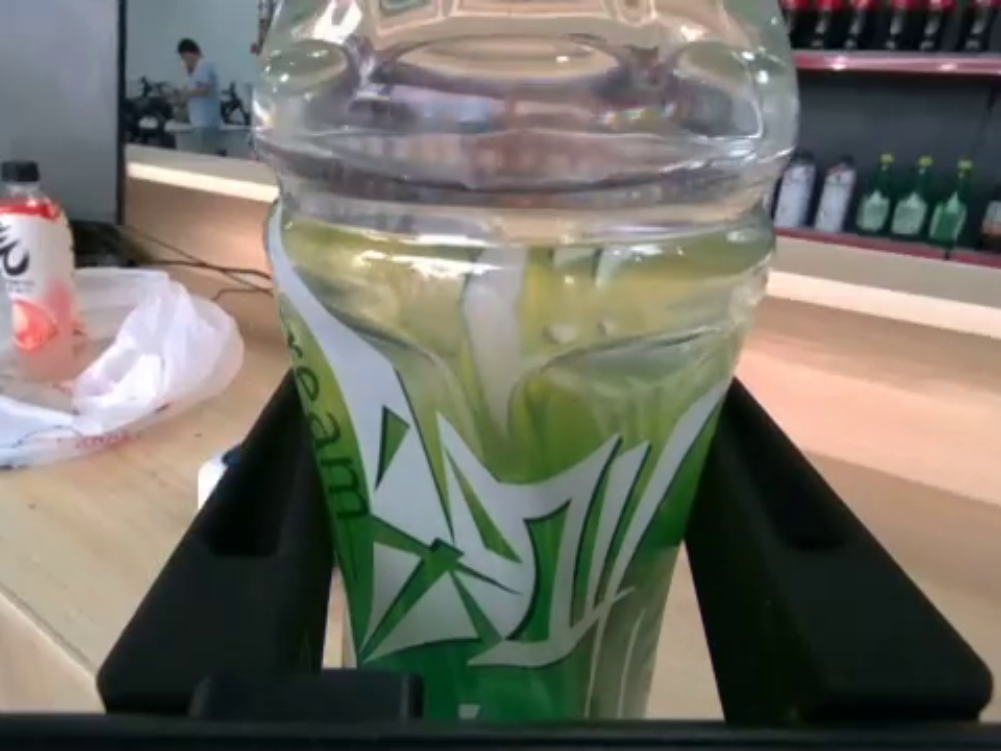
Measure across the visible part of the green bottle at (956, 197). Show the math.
True size ≈ 20.9 cm
Endpoints: (940, 246), (969, 159)
Apparent size = √((969 − 940)² + (246 − 159)²) = 92 px
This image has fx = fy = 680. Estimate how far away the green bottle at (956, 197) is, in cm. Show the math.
Depth = focal length × true size / apparent size = 680 × 20.9 / 92 = 154.5 cm
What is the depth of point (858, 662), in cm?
6.6
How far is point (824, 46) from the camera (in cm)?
170.2
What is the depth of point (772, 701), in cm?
7.6
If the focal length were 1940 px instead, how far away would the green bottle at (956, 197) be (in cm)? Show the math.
Depth = focal length × true size / apparent size = 1940 × 20.9 / 92 = 440.7 cm
